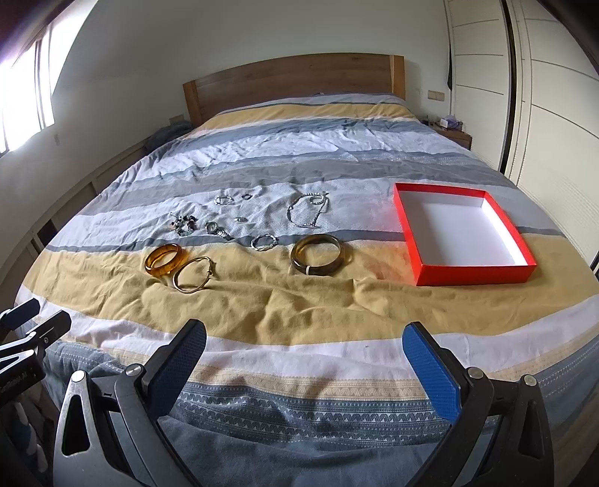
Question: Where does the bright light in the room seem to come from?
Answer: It comes from the window on the left side.

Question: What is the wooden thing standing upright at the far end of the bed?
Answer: A headboard

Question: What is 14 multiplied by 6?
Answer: 14 multiplied by 6 is 84.

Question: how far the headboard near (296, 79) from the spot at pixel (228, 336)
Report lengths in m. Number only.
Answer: 1.890

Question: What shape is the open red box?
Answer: Rectangular

